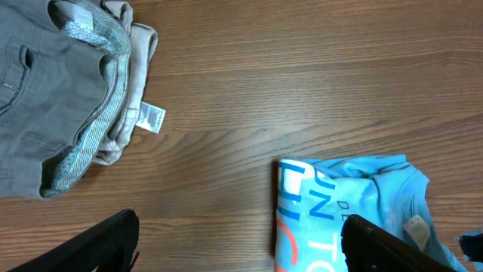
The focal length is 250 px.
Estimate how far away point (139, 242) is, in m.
0.352
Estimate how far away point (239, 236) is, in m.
0.355
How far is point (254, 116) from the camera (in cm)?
36.9
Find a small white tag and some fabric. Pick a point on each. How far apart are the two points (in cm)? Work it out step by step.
Small white tag: at (152, 113), depth ≈ 36.2 cm
Fabric: at (367, 186), depth ≈ 31.1 cm
Gap across the image ≈ 30.9 cm
Depth gap = 36.2 - 31.1 = 5.1 cm
Straight-line distance = sqrt(gap across the image^2 + depth gap^2) = sqrt(30.9^2 + 5.1^2) = 31.3 cm
